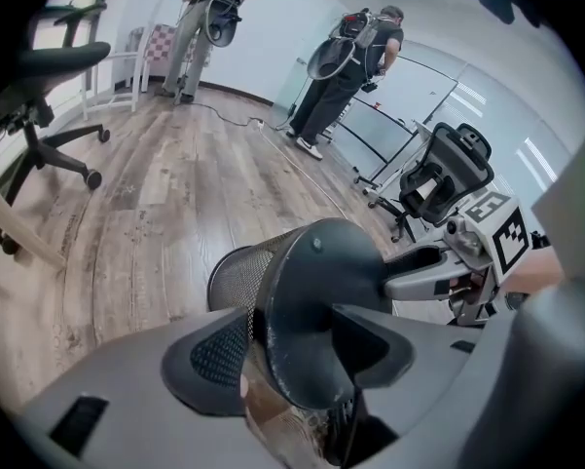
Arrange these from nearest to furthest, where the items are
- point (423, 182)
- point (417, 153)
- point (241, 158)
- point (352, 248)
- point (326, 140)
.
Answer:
point (352, 248) < point (241, 158) < point (423, 182) < point (417, 153) < point (326, 140)

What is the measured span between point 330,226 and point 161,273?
0.401 meters

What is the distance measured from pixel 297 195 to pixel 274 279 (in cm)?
72.8

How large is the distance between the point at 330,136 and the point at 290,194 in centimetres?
234.5

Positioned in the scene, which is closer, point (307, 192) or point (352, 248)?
point (352, 248)

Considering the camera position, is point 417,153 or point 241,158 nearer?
point 241,158

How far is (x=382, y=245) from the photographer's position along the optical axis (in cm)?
96.4

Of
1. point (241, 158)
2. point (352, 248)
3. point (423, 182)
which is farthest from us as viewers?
point (423, 182)

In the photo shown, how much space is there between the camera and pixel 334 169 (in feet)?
4.814

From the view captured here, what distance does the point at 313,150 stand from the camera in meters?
1.336

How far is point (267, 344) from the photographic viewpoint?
2.79 inches

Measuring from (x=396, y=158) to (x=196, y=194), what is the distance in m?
1.898

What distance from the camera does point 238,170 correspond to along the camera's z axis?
0.660 meters

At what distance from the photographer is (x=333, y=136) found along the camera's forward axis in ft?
7.608

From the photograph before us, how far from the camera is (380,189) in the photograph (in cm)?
151.9

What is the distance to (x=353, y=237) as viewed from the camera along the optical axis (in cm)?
11.8

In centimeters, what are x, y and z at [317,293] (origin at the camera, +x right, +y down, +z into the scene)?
(1.7, 3.9, 9.3)

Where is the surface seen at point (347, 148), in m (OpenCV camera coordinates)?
(0.898, -1.414, 2.154)

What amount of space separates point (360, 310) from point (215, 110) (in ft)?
5.705

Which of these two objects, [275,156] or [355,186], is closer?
[275,156]

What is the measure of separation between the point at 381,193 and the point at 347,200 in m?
0.743

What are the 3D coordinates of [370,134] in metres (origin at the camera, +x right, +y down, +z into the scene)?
(0.993, -1.281, 1.545)

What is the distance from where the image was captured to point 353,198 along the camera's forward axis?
120.5cm
